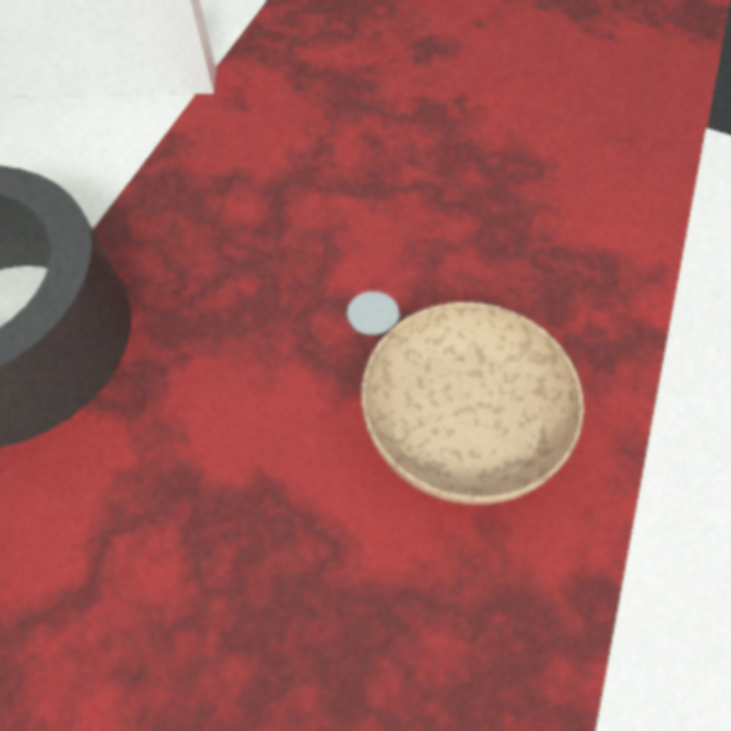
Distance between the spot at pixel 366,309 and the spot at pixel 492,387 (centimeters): 7 cm
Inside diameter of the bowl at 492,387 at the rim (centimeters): 8 cm
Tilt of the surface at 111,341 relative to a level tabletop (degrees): 90 degrees
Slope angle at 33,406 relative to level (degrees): 90 degrees
